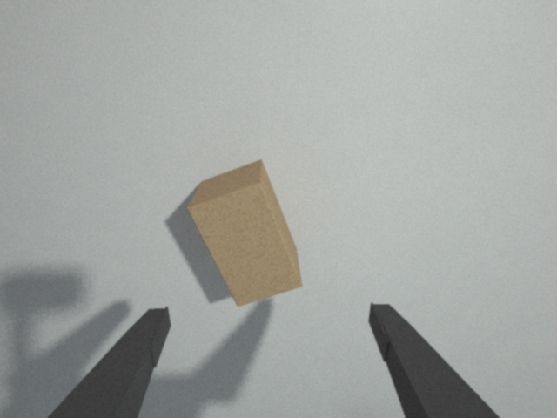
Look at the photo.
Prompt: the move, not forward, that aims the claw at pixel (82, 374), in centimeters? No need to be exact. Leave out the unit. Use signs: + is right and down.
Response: [-19, +17]

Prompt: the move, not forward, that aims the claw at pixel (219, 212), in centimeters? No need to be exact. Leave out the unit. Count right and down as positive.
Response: [-3, -3]

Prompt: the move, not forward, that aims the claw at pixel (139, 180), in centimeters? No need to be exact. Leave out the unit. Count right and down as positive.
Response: [-10, -3]

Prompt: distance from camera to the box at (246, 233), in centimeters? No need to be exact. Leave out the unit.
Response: 23

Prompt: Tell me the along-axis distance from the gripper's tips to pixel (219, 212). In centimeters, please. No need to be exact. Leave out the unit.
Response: 6

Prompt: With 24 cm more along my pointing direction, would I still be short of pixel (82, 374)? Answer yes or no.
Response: no

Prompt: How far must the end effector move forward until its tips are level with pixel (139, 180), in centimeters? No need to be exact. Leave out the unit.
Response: 11

